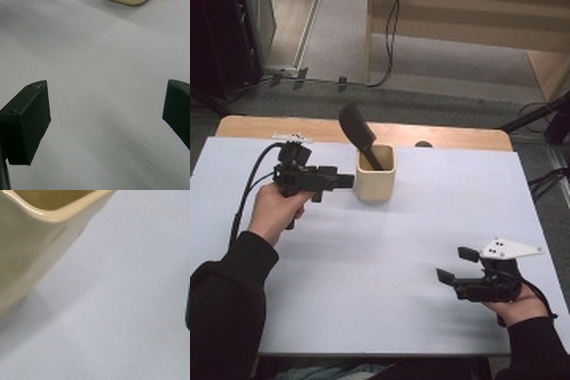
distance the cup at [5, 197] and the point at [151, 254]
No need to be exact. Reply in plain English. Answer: The distance separating the cup at [5, 197] and the point at [151, 254] is roughly 255 millimetres.
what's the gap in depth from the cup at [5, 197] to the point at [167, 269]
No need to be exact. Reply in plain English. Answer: Relative to the cup at [5, 197], the point at [167, 269] is further back by 240 millimetres.
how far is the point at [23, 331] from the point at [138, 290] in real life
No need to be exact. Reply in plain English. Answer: The direct distance between the point at [138, 290] and the point at [23, 331] works out to 128 millimetres.
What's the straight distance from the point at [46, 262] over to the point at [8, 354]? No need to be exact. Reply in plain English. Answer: A string stretched from the point at [46, 262] to the point at [8, 354] would measure 71 millimetres.
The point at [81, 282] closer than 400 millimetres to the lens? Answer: Yes
